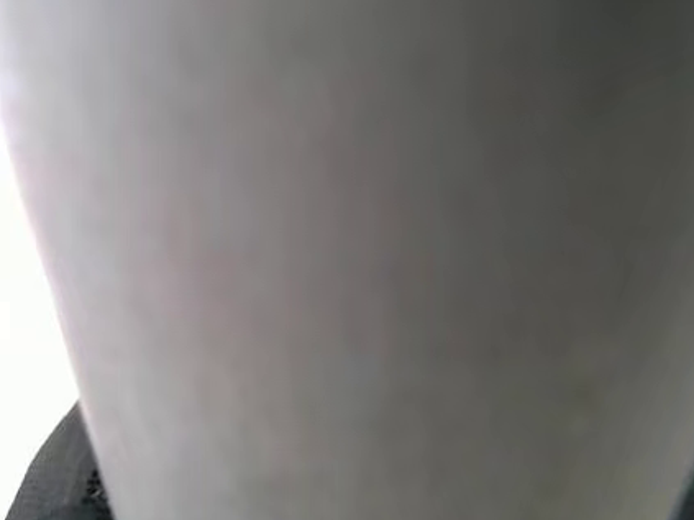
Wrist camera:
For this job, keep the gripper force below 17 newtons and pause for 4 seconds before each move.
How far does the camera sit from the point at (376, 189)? ~44 millimetres
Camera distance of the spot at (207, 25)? ~40 millimetres
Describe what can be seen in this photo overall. A blurry, grey surface with faint pinkish patches fills almost the whole view, very close to the camera. There is a bright white area along the left edge and something dark in the lower left corner. The main surface is too close and out of focus to identify with confidence.
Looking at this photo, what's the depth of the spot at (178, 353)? ~52 millimetres
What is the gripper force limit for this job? The gripper force must stay below 17 newtons.
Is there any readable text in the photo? No, none is visible.
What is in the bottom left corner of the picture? A dark grey, fabric-like shape
